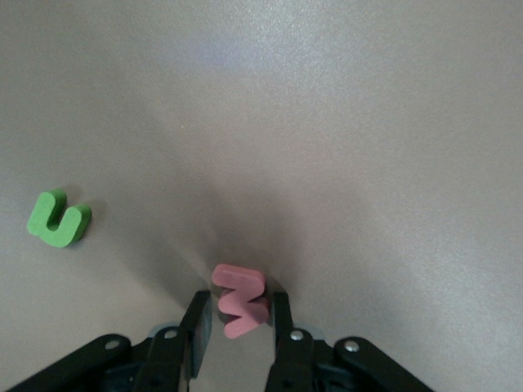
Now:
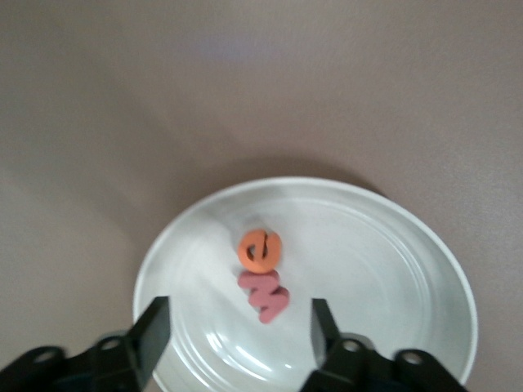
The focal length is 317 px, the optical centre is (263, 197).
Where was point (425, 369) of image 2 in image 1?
on the gripper
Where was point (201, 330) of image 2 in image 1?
out of view
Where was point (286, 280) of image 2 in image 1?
out of view
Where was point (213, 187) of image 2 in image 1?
out of view
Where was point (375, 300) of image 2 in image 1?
out of view
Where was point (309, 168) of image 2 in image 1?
out of view
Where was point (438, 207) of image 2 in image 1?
out of view
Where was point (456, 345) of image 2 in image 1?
out of view
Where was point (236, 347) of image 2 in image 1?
out of view
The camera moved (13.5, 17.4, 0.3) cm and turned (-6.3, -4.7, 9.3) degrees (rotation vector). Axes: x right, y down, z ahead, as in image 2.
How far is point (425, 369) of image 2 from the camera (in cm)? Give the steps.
In image 1: it moves with the camera, so can't triangulate
Depth by eye ≈ 9.7 cm
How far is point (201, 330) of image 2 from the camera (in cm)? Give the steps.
In image 1: out of view, so can't triangulate
Depth by eye ≈ 21.4 cm
